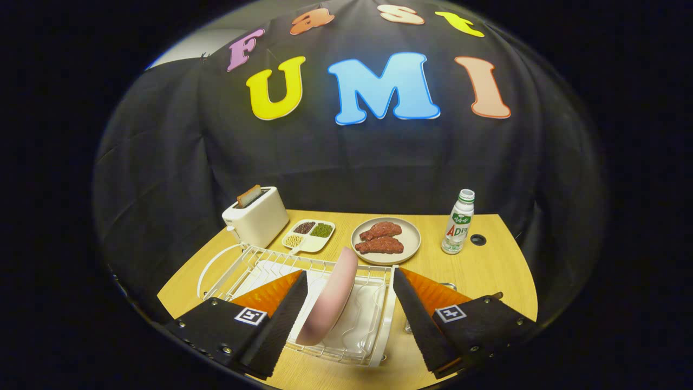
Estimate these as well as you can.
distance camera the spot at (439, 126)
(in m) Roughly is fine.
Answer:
About 0.49 meters.
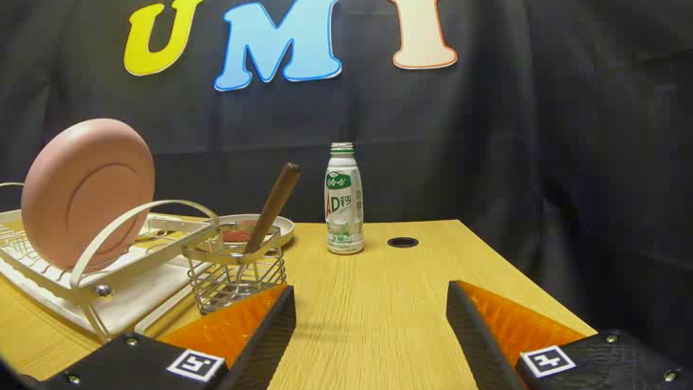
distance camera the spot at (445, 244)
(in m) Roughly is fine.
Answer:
About 0.50 meters.
